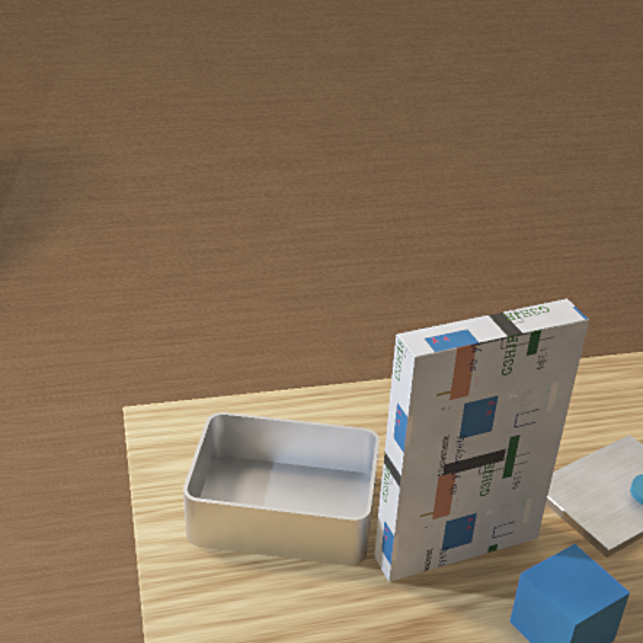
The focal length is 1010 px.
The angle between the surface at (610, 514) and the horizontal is 0 degrees.
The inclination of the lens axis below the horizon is 35 degrees.
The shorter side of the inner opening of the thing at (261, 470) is 112 millimeters.
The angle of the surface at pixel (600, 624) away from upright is 0 degrees.
